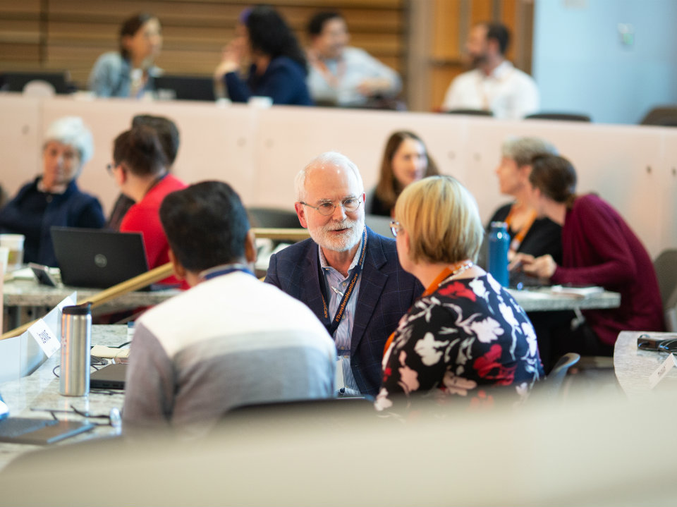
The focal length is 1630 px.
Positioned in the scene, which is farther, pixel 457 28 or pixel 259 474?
pixel 457 28

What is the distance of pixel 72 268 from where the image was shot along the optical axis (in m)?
6.50

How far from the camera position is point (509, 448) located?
0.74 m

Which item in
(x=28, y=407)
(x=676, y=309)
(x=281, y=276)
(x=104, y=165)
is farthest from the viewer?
(x=104, y=165)

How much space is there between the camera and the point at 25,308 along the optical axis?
679 centimetres

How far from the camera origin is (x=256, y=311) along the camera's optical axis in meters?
2.79

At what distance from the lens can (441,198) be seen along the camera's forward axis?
143 inches

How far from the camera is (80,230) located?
20.7 ft

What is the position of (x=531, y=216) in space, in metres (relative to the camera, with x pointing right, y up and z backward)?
(0.97, 0.19, -8.22)

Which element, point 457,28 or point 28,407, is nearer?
point 28,407

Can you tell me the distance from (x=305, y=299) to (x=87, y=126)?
6.95m

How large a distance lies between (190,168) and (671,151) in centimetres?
354

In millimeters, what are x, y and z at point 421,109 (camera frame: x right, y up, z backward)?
(882, 1532, -17312)

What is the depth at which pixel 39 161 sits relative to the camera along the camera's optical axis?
456 inches

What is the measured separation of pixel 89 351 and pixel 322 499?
300 cm

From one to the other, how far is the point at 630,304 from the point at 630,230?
16.5 inches

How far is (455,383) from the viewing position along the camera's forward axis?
11.0ft

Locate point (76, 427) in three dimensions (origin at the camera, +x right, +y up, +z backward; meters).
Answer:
(-0.51, -0.34, -3.17)

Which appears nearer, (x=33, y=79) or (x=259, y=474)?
(x=259, y=474)

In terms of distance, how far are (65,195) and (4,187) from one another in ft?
10.4

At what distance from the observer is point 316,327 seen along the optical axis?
292 centimetres

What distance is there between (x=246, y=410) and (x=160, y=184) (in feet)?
14.7

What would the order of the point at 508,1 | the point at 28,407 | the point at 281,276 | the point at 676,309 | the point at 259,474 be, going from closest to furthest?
the point at 259,474, the point at 28,407, the point at 281,276, the point at 676,309, the point at 508,1
